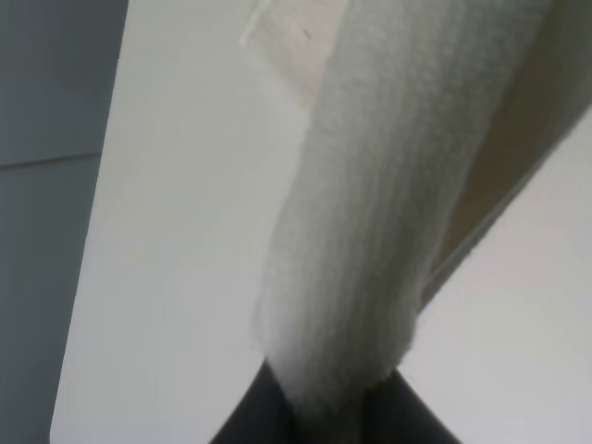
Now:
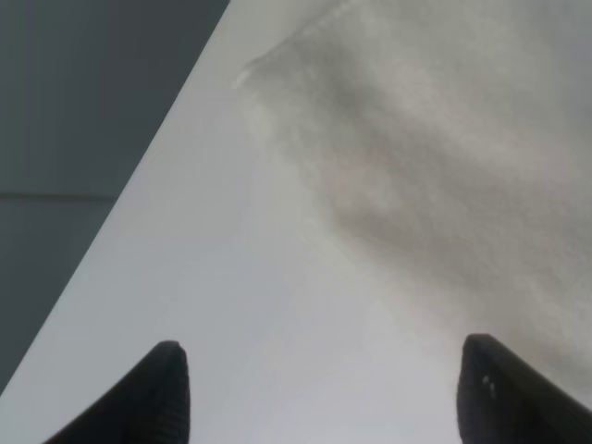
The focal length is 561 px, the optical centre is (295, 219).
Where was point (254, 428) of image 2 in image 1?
[250, 265]
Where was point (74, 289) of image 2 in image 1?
[106, 208]
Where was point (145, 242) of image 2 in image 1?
[143, 155]
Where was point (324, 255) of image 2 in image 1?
[261, 121]
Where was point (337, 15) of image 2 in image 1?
out of view
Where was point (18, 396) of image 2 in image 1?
[90, 303]
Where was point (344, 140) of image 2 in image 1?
[250, 27]
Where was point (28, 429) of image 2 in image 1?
[104, 325]
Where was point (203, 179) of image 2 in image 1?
[168, 92]
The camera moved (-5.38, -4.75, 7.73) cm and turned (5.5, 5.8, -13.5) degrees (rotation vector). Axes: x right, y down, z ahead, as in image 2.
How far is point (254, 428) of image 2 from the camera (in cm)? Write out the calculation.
In image 1: (250, 265)
Lens distortion: small
With the camera's turn undone = (250, 265) rotated by (-5.5, -5.8, 13.5) degrees = (176, 301)
Disparity in y = 301 − 428 = -127 px
Pixels from centre = 301 − 219 = 82 px
Depth = (focal length × move down − pixels from centre × move ahead) ÷ disparity = (561 × (-4.75) − 82 × 7.73) ÷ (-127) = (-2664.75 − 633.86) ÷ (-127) = -3298.61 ÷ (-127) = 26.0 cm
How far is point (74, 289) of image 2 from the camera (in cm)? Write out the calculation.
In image 1: (106, 208)
Lens distortion: small
With the camera's turn undone = (106, 208) rotated by (-5.5, -5.8, 13.5) degrees = (43, 210)
Disparity in y = 210 − 289 = -79 px
Pixels from centre = 210 − 219 = -9 px
Depth = (focal length × move down − pixels from centre × move ahead) ÷ disparity = (561 × (-4.75) − (-9) × 7.73) ÷ (-79) = (-2664.75 − (-69.57)) ÷ (-79) = -2595.18 ÷ (-79) = 32.9 cm
